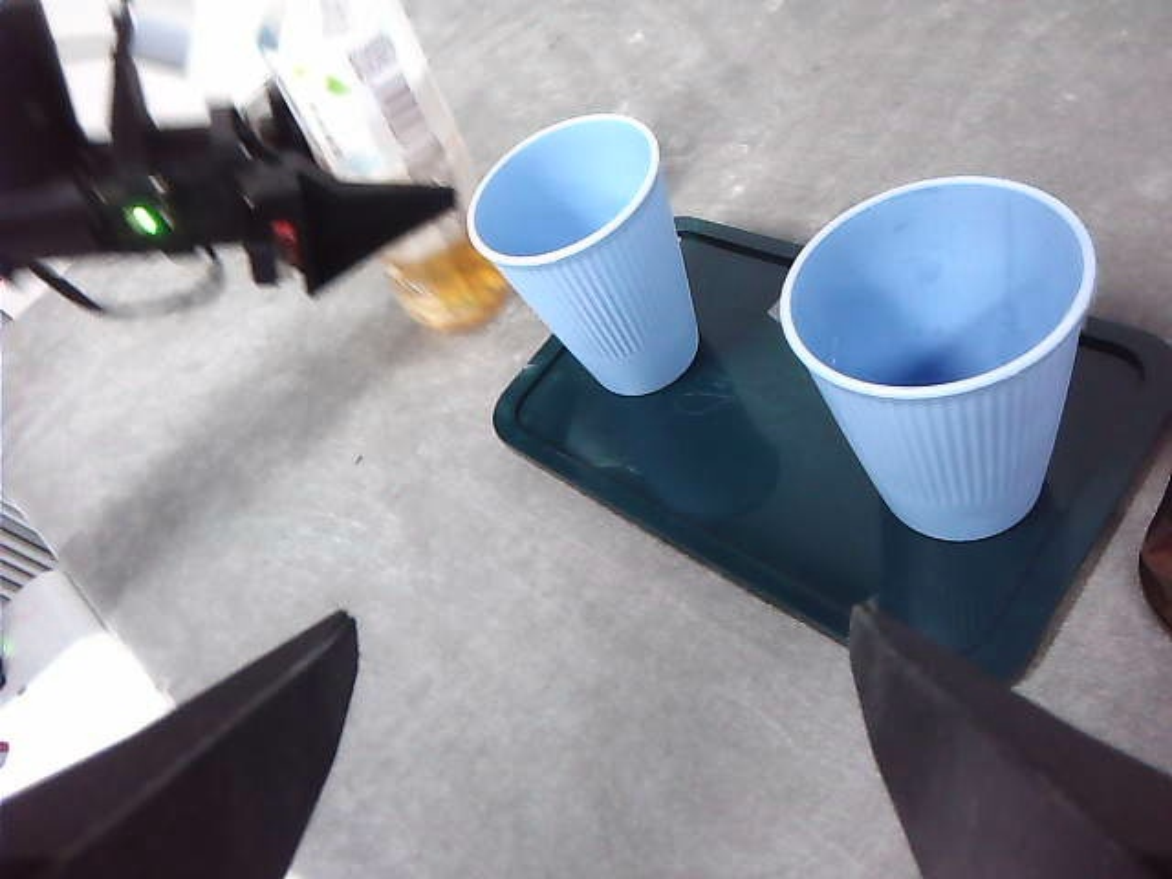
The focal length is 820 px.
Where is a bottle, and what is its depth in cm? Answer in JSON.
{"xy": [348, 63], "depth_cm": 34.7}
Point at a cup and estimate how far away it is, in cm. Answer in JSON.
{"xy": [934, 306], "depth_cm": 28.9}
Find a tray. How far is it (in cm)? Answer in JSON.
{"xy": [729, 462], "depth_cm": 35.7}
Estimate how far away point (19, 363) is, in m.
0.702
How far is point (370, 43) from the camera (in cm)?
34.9
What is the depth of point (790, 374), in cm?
37.0
